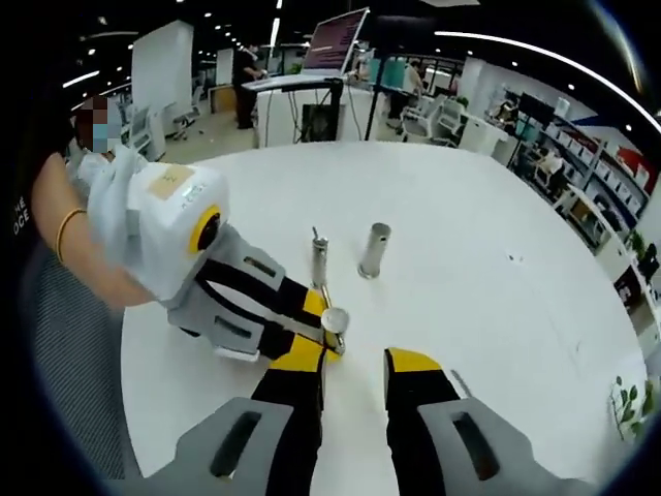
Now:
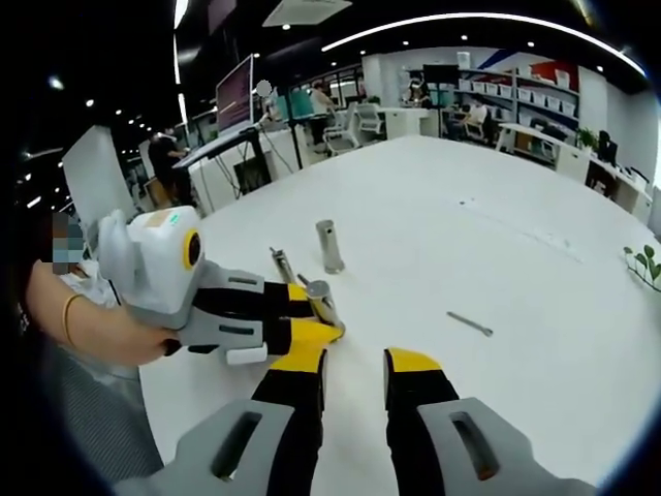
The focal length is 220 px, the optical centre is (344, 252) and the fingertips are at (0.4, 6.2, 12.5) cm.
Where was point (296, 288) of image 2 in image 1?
[316, 298]
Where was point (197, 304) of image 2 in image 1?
[200, 280]
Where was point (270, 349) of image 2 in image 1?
[264, 355]
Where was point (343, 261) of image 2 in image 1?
[379, 270]
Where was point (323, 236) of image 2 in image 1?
[374, 238]
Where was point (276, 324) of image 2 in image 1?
[278, 333]
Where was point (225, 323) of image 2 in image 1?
[223, 316]
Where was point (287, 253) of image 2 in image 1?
[329, 244]
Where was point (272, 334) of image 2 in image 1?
[270, 341]
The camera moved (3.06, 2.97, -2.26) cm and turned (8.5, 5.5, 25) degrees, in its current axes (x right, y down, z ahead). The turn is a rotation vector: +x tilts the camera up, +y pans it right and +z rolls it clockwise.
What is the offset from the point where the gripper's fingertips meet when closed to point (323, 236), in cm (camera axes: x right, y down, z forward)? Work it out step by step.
Same point in image 1: (374, 238)
Lens distortion: small
Without the rotation = (374, 238) rotated by (-8.5, -5.5, -25) degrees = (352, 263)
Parallax in x = 352 - 323 = 29 px
Pixels from centre = 352 - 344 = 8 px
Depth = (focal length × move right - pixels from centre × move ahead) / parallax = (220 × 3.06 - 8 × (-2.26)) / 29 = (673.2 - (-18.08)) / 29 = 691.28 / 29 = 23.8 cm
Right of the camera = (x - centre x) × depth / focal length = (323 - 344) × 23.8 / 220 = -2.3 cm
Down from the camera = (y - centre y) × depth / focal length = (236 - 252) × 23.8 / 220 = -1.7 cm
Offset = (right, down, depth) - fingertips = (-2.3, -1.7, 23.8) - (0.4, 6.2, 12.5) = (-2.7, -7.9, 11.3) cm
Would the fingertips close on that exact spot? no
